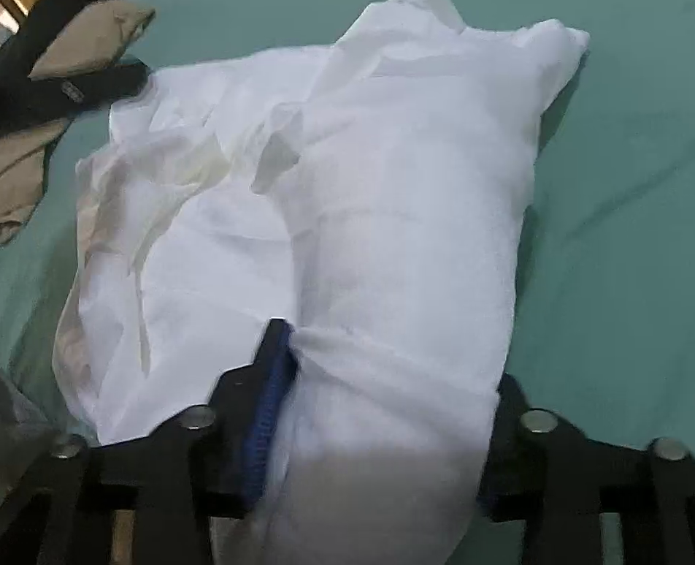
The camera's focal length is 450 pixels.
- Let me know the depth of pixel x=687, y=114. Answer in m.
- 0.16 m
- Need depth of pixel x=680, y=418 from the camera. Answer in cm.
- 12 cm
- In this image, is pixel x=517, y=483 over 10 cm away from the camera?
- no
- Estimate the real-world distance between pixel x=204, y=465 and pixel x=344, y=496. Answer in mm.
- 30 mm
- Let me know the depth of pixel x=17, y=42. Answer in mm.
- 348 mm
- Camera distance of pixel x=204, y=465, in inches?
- 3 in
